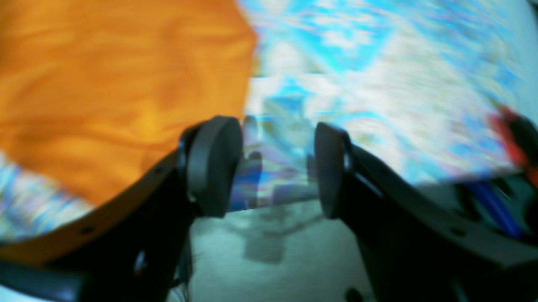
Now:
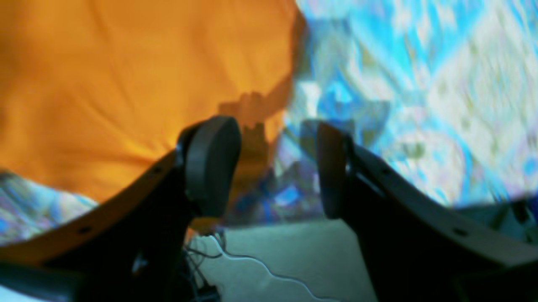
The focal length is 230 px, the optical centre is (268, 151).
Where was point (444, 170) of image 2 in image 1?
[386, 152]
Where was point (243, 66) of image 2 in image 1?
[211, 65]
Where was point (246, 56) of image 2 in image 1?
[213, 58]
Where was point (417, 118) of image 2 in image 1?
[355, 108]
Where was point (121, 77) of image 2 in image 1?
[104, 71]
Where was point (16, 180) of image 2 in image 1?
out of view
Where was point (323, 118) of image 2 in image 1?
[279, 108]
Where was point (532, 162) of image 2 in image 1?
[456, 145]
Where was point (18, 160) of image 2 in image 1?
out of view
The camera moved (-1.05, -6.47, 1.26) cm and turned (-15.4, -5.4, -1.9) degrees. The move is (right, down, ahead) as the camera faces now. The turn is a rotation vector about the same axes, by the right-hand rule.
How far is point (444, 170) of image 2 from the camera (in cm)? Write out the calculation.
In image 1: (386, 152)
Lens distortion: small
Corrected for the turn = (386, 152) rotated by (15.4, 5.4, 1.9) degrees = (421, 92)
Shift in y = 92 - 170 = -78 px
Pixels from centre = 92 - 151 = -59 px
Depth = (focal length · move down - pixels from centre · move ahead) / shift = (230 · (-6.47) - (-59) · 1.26) / (-78) = (-1488.1 - (-74.34)) / (-78) = -1413.76 / (-78) = 18.1 cm
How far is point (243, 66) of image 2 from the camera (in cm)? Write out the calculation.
In image 1: (211, 65)
Lens distortion: small
Corrected for the turn = (211, 65) rotated by (15.4, 5.4, 1.9) degrees = (231, -15)
Shift in y = -15 - 66 = -81 px
Pixels from centre = -15 - 151 = -166 px
Depth = (focal length · move down - pixels from centre · move ahead) / shift = (230 · (-6.47) - (-166) · 1.26) / (-81) = (-1488.1 - (-209.16)) / (-81) = -1278.94 / (-81) = 15.8 cm
